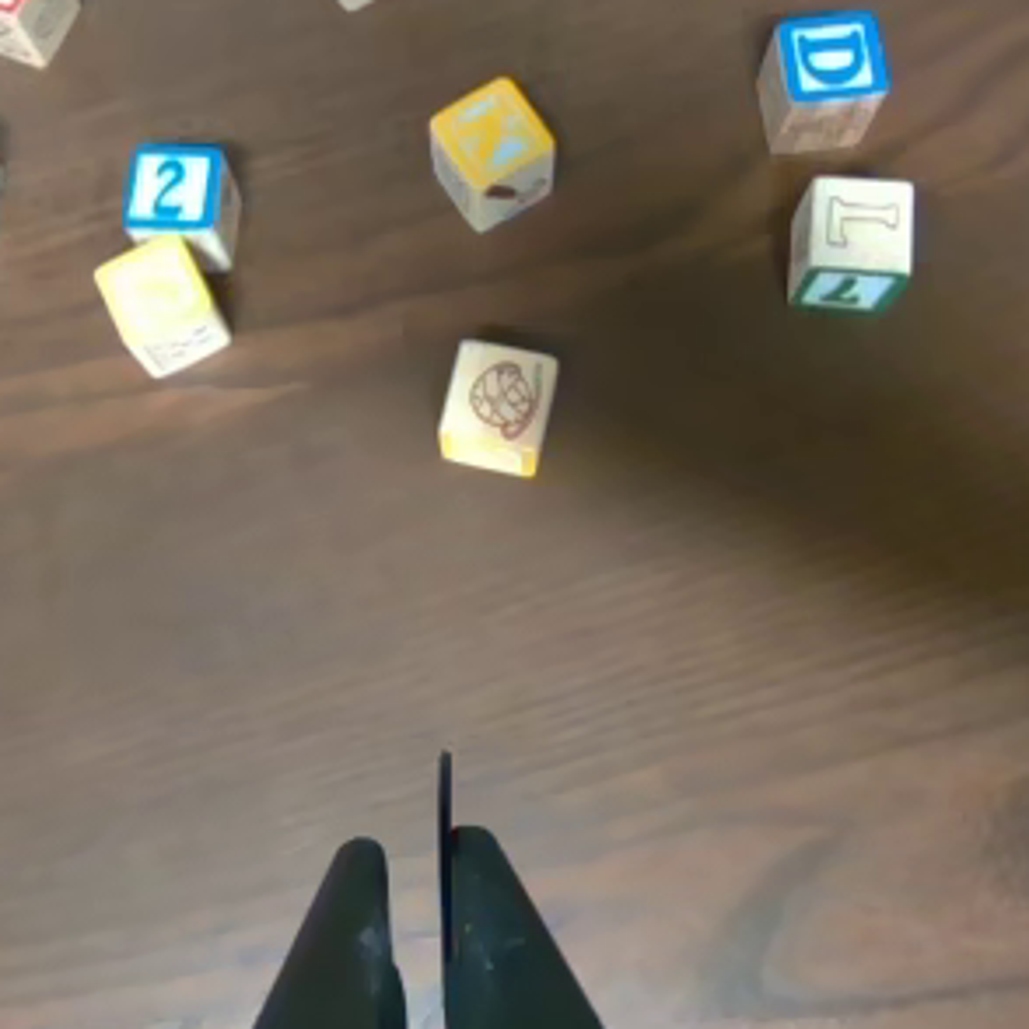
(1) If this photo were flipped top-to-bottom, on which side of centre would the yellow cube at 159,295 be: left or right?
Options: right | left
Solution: left
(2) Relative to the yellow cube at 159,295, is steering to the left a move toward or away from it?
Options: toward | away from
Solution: toward
